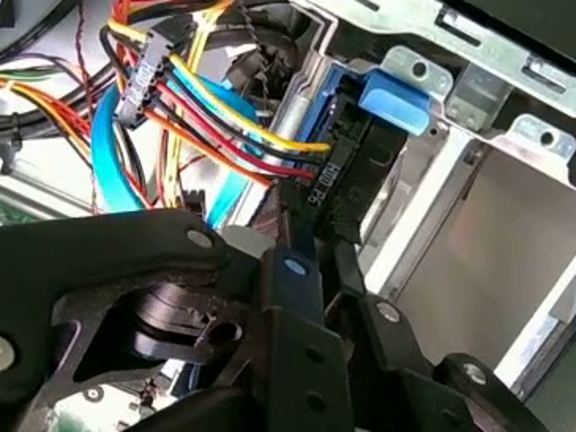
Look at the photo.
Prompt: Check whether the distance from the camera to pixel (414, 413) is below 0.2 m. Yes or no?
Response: Yes.

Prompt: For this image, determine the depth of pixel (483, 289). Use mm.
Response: Roughly 241 mm.

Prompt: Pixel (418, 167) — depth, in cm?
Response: Roughly 17.0 cm.

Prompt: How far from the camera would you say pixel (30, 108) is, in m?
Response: Roughly 0.287 m.

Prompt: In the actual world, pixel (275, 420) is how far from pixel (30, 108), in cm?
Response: Roughly 25.3 cm.

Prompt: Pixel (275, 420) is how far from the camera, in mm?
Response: Roughly 75 mm.

